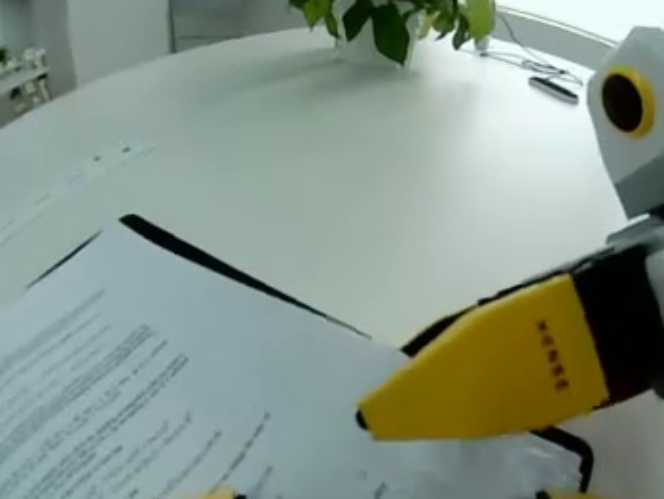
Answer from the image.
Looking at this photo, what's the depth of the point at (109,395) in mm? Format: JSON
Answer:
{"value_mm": 146}
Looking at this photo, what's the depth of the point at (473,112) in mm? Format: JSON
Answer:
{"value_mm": 468}
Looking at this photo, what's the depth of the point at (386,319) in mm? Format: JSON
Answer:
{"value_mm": 191}
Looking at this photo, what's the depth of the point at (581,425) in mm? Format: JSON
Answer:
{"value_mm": 139}
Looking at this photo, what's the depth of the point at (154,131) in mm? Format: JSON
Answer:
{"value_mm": 412}
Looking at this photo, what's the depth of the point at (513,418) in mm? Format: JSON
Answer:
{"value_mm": 67}
